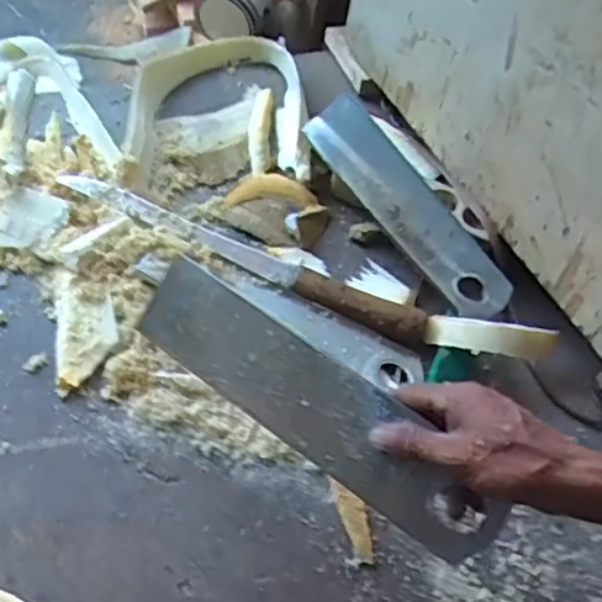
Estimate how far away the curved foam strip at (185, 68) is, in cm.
90.1
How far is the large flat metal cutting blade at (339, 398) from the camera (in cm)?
52.6
